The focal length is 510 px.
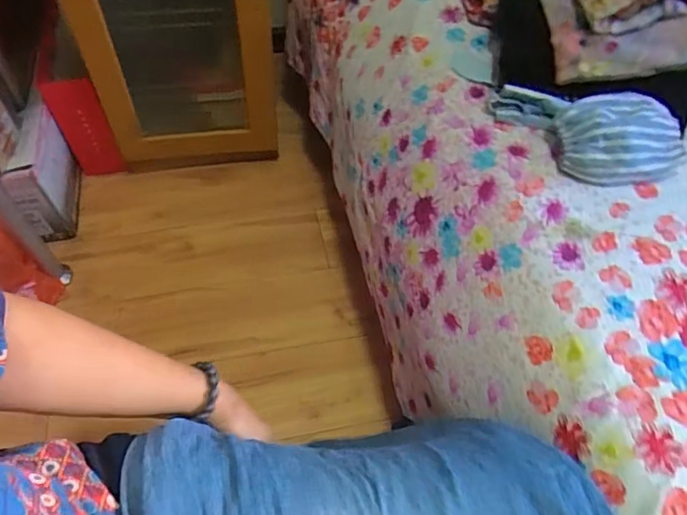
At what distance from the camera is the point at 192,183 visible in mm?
1155

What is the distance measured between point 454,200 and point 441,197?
0.72 inches

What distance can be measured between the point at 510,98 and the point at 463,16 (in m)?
0.176

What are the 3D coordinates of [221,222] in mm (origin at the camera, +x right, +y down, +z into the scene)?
(-267, -76, 1098)

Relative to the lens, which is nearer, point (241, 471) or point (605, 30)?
point (241, 471)

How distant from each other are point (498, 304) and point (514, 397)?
9.2 centimetres

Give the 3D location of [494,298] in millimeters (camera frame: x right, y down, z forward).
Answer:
(154, 42, 524)

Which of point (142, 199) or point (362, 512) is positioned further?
point (142, 199)

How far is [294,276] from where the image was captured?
3.342 feet

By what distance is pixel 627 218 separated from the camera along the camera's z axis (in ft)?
1.713

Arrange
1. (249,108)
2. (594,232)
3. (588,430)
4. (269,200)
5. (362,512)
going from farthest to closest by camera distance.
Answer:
(269,200) → (249,108) → (594,232) → (588,430) → (362,512)

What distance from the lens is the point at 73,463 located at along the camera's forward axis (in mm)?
361

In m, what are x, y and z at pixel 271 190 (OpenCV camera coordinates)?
(-0.162, -0.150, 1.142)

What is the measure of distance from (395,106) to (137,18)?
21.83 inches

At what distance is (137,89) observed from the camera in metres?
1.033

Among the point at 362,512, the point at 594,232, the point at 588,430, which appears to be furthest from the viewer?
the point at 594,232

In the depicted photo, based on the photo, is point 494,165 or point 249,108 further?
point 249,108

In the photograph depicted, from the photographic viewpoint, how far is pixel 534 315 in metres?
0.494

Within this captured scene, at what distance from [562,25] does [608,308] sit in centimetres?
31.1

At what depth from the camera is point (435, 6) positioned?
70.6cm

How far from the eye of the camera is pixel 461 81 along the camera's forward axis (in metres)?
0.635

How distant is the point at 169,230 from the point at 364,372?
53.7 cm

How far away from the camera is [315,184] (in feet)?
3.926
